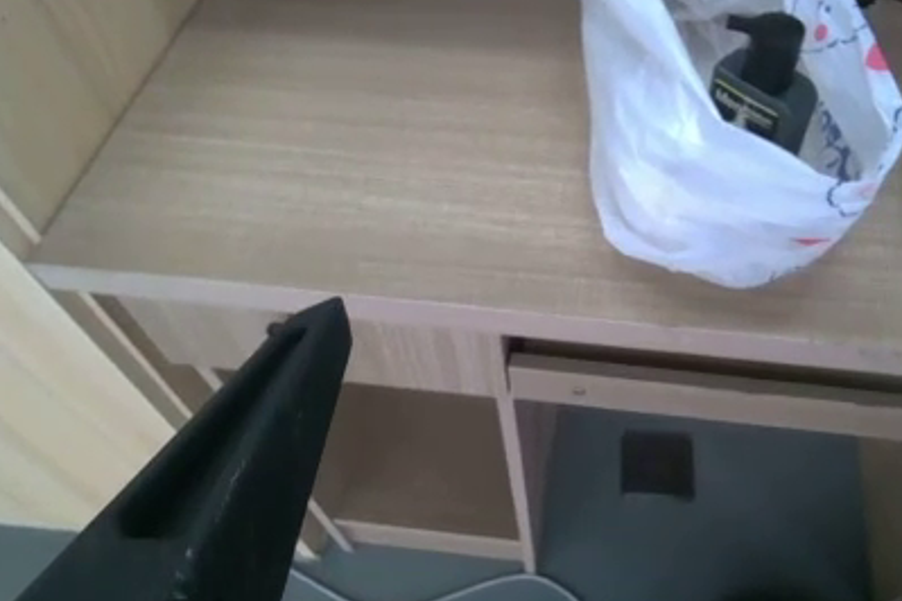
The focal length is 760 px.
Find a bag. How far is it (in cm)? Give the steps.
Pixel: (724, 208)
Edge pixels: (591, 113), (898, 92)
Size in the image = √((898 − 591)² + (113 − 92)²) = 308 px
Physical size ≈ 19.3 cm
Distance from the camera = focal length × physical size / size in the image = 760 × 19.3 / 308 = 47.6 cm
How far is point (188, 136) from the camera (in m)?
0.569
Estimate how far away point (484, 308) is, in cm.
48.5
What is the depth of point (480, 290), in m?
0.491
